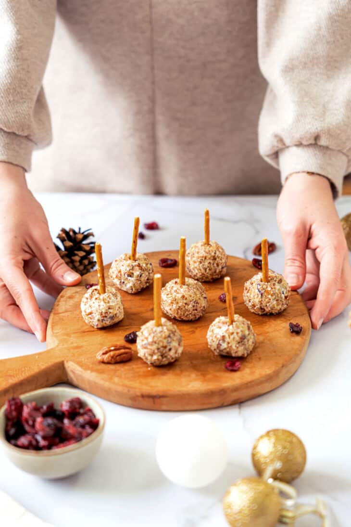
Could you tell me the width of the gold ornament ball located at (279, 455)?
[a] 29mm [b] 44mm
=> b
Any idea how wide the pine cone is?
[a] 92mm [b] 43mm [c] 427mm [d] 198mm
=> b
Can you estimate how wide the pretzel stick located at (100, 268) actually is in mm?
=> 6mm
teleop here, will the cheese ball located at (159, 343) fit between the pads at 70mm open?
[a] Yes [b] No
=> a
